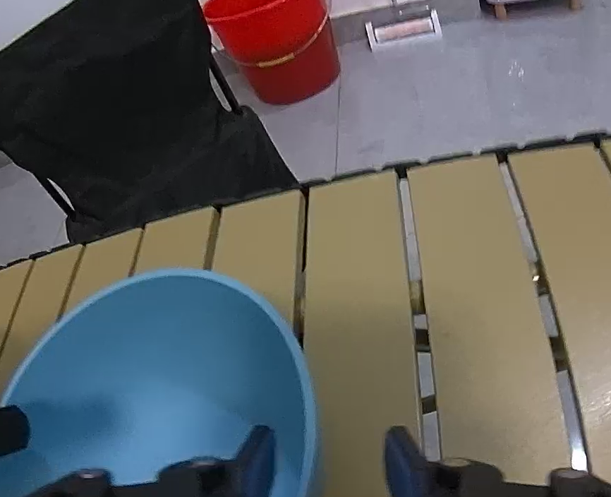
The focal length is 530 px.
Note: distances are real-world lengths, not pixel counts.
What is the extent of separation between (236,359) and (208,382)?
2.6 cm

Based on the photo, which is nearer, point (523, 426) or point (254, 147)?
point (523, 426)

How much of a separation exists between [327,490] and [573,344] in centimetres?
12.3

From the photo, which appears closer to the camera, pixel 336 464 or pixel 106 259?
pixel 336 464

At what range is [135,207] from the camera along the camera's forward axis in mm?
791

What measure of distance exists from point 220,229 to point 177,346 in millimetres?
121

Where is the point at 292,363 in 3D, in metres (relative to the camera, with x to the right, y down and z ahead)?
(-0.004, 0.036, 0.160)

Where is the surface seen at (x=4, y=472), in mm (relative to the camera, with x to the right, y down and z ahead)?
(-129, 89, 180)

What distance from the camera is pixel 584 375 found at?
0.631 feet

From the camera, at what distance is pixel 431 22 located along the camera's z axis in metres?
1.315

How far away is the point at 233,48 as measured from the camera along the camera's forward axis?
1.206 m

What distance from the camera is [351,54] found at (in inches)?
56.00

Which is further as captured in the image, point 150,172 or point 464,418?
point 150,172

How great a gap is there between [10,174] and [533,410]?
2121 millimetres

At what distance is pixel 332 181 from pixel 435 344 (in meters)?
0.132

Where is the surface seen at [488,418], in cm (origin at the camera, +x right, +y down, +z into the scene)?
(7.5, 6.8, 19.6)

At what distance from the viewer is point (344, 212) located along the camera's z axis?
0.977 ft

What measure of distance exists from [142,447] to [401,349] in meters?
0.126

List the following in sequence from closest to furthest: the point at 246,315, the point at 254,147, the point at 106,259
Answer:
the point at 246,315 → the point at 106,259 → the point at 254,147

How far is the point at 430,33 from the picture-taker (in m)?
1.341

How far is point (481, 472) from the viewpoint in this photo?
0.294 feet

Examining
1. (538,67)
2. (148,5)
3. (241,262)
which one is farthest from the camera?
(538,67)

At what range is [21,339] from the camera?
13.24 inches
